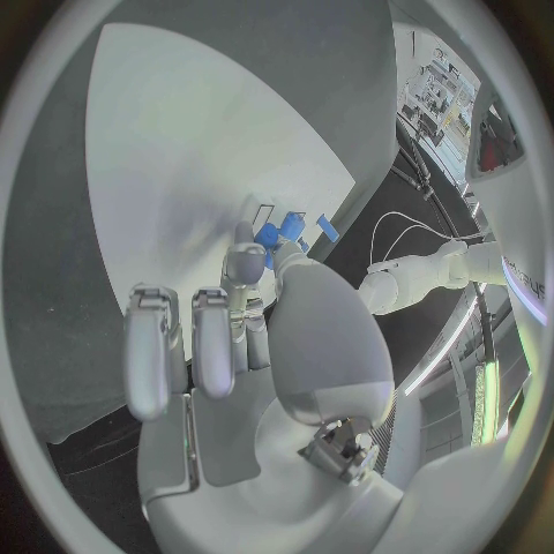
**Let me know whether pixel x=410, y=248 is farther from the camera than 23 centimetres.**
Yes

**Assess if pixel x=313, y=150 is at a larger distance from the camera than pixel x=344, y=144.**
No

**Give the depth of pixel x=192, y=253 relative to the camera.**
Around 12.1 centimetres

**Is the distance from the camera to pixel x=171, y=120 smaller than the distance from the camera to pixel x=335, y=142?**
Yes

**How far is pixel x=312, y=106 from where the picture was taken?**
Around 9.9 centimetres

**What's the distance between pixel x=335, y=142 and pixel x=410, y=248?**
Around 67.8 centimetres

